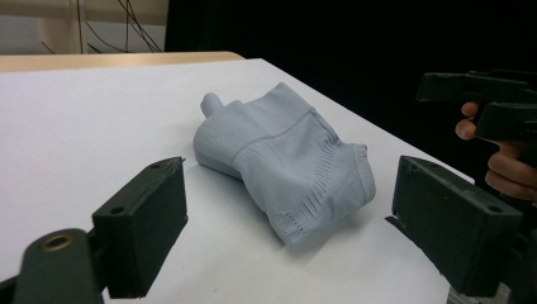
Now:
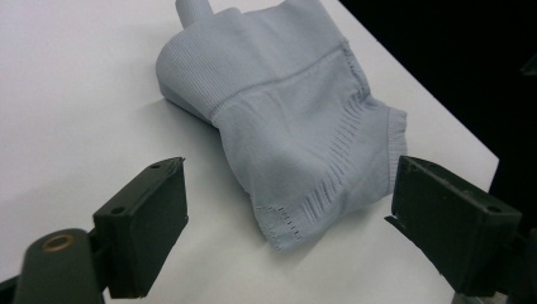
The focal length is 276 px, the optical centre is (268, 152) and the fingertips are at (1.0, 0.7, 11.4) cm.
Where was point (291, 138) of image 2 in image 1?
[286, 169]
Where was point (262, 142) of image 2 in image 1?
[267, 171]
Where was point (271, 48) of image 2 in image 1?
[264, 120]
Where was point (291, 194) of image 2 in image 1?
[292, 202]
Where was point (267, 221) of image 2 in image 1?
[280, 224]
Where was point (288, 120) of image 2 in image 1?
[282, 160]
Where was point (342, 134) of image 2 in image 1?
[322, 164]
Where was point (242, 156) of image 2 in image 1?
[256, 181]
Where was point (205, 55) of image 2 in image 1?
[224, 127]
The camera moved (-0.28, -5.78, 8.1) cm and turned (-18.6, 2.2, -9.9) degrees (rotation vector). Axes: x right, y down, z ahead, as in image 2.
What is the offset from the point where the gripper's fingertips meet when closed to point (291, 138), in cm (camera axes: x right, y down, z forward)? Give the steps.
In image 1: (286, 169)
Lens distortion: small
Without the rotation = (286, 169) rotated by (18.6, -2.2, 9.9) degrees = (280, 80)
Parallax in y = 80 - 138 = -58 px
Pixels from centre = 80 - 152 = -72 px
Depth = (focal length * move down - pixels from centre * move ahead) / parallax = (276 * (-5.78) - (-72) * 8.1) / (-58) = (-1595.28 - (-583.2)) / (-58) = -1012.08 / (-58) = 17.4 cm
Right of the camera = (x - centre x) * depth / focal length = (291 - 268) * 17.4 / 276 = 1.4 cm
Down from the camera = (y - centre y) * depth / focal length = (138 - 152) * 17.4 / 276 = -0.9 cm
Offset = (right, down, depth) - fingertips = (1.4, -0.9, 17.4) - (1.0, 0.7, 11.4) = (0.4, -1.6, 6.0) cm
If I closed now, would that point be between the fingertips? no
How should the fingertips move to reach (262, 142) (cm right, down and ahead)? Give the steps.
In image 1: (267, 171)
Lens distortion: small
Without the rotation = (267, 171) rotated by (18.6, -2.2, 9.9) degrees = (261, 79)
Parallax in y = 79 - 142 = -63 px
Pixels from centre = 79 - 152 = -73 px
Depth = (focal length * move down - pixels from centre * move ahead) / parallax = (276 * (-5.78) - (-73) * 8.1) / (-63) = (-1595.28 - (-591.3)) / (-63) = -1003.98 / (-63) = 15.9 cm
Right of the camera = (x - centre x) * depth / focal length = (262 - 268) * 15.9 / 276 = -0.3 cm
Down from the camera = (y - centre y) * depth / focal length = (142 - 152) * 15.9 / 276 = -0.6 cm
Offset = (right, down, depth) - fingertips = (-0.3, -0.6, 15.9) - (1.0, 0.7, 11.4) = (-1.3, -1.3, 4.5) cm
If I closed now, would that point be between the fingertips? no
